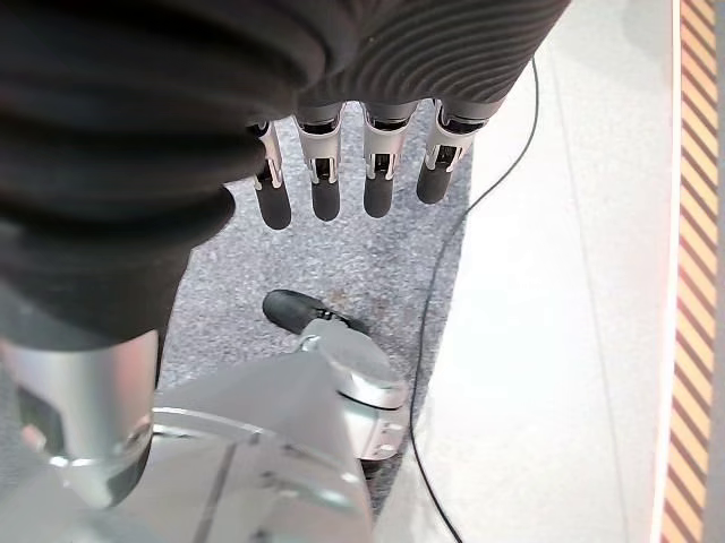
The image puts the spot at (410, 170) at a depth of 69 cm.
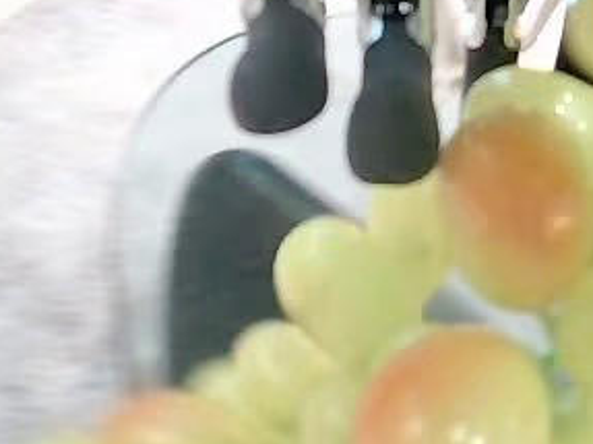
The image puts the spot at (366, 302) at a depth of 12 cm.
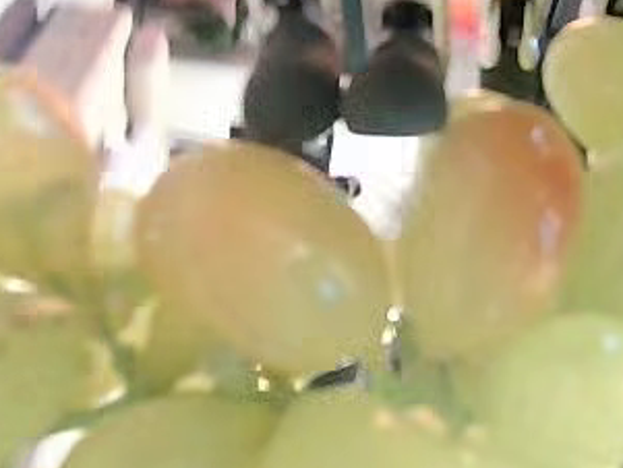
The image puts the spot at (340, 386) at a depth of 10 cm.
